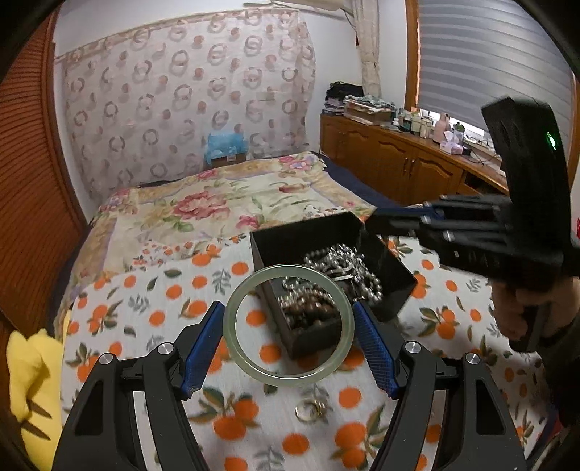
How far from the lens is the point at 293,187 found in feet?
3.536

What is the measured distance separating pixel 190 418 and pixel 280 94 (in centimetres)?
217.5

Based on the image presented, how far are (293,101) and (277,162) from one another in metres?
0.928

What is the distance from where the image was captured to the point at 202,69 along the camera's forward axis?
4.274 ft

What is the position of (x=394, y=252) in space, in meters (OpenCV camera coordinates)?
(0.151, 0.009, 0.297)

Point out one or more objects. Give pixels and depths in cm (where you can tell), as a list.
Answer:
- ring-patterned curtain (181, 101)
- floral quilt (218, 207): 94.9 cm
- blue bag (225, 145): 175.5 cm
- black box (393, 270): 21.2 cm
- yellow plush toy (31, 377)
- small gold ring (308, 411)

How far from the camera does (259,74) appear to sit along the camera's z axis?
4.963 ft

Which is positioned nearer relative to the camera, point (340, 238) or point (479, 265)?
point (479, 265)

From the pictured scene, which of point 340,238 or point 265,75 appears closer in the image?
point 340,238

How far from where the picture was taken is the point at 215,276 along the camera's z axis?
10.25 inches

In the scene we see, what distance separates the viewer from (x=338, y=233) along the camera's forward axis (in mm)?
278

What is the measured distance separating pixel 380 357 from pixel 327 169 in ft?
4.362

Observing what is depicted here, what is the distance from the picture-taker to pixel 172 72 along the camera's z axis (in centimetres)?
119.9

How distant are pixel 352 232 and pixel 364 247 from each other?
0.026 meters

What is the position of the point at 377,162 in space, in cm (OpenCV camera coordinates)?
(68.2, -65.6, 155.0)

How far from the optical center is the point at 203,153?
1775 mm

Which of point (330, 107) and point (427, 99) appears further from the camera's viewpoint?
point (330, 107)

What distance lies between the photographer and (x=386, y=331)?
8.5cm
